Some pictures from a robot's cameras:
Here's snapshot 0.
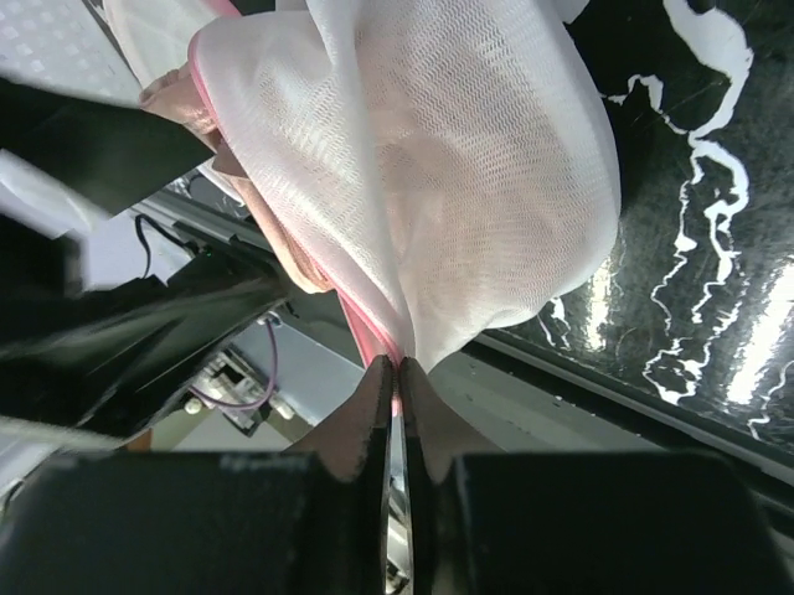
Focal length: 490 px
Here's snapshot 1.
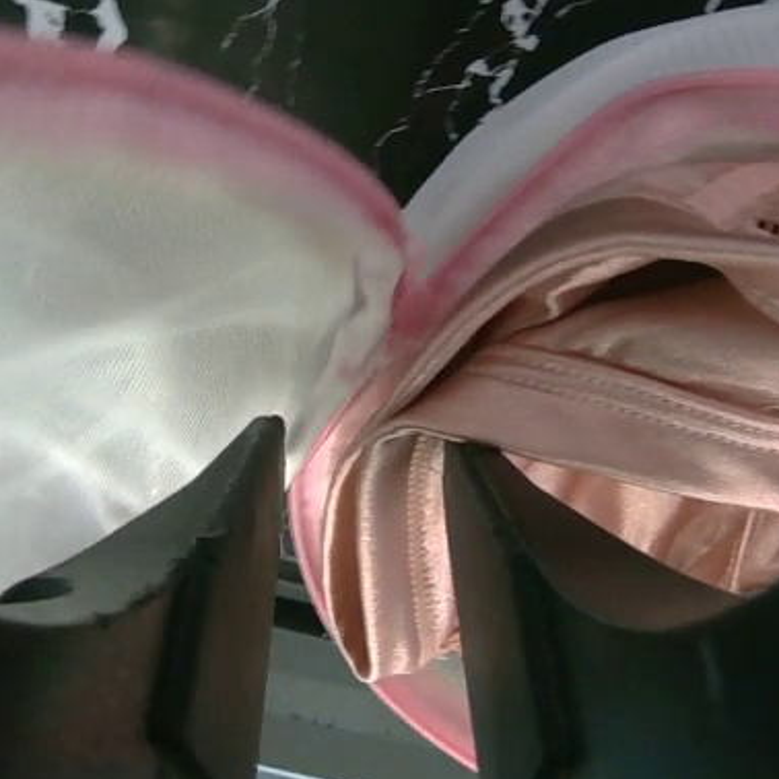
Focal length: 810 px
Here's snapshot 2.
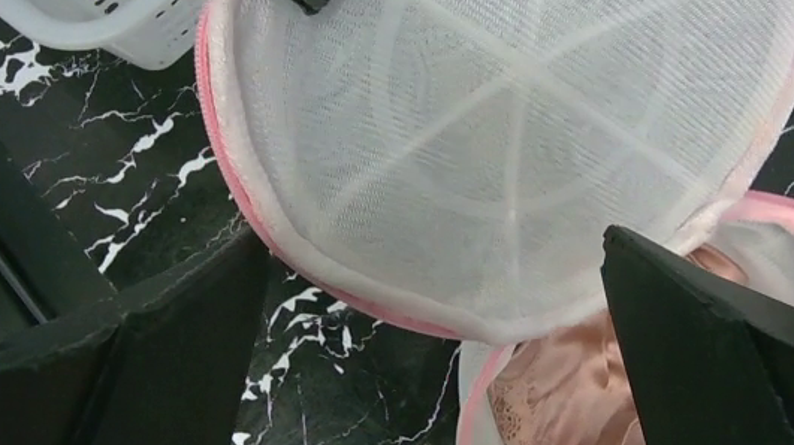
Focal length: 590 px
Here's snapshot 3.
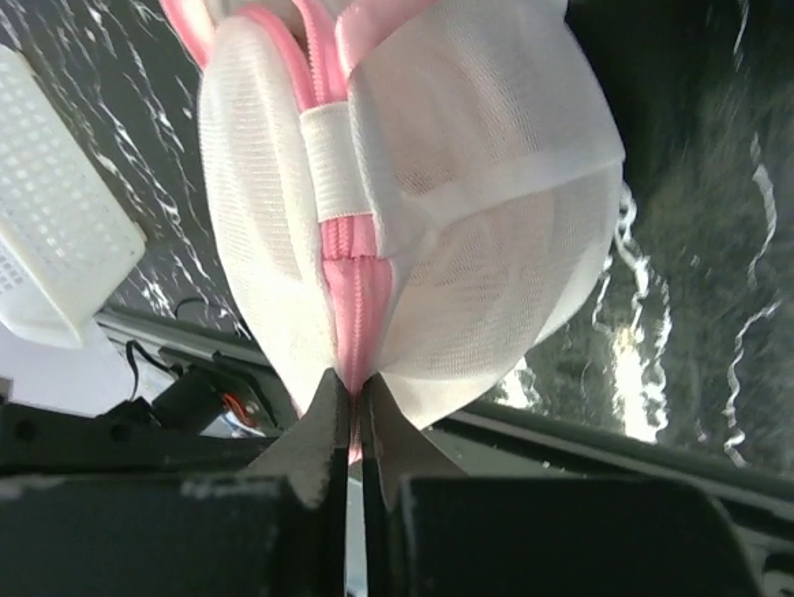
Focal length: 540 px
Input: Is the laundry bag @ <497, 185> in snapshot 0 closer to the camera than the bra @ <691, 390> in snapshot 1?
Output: nope
